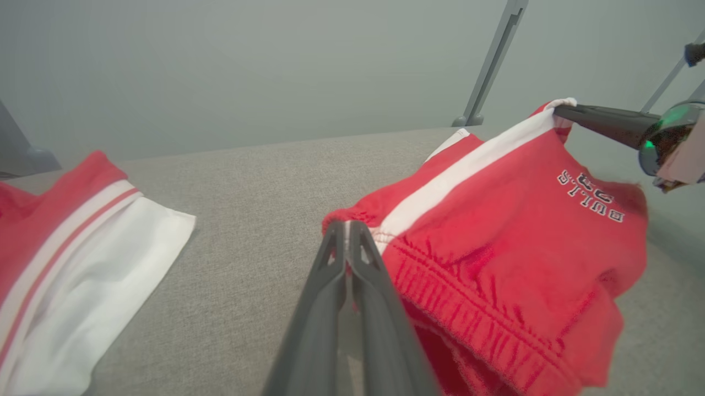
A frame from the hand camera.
Query: What's the z-distance of the surface at (627, 58) from the camera?
Result: 32.5 inches.
Query: Does the surface at (60, 47) lie farther from the camera than the surface at (651, 282)?
Result: Yes.
Query: Estimate the distance that separates the surface at (60, 47) and the surface at (242, 318).
Result: 21.3 inches.
Query: Check the photo: how much farther is the surface at (322, 167) than the surface at (242, 318)?
Result: 5.0 inches.
Query: which is deeper the surface at (626, 33) or the surface at (306, 255)
Result: The surface at (626, 33).
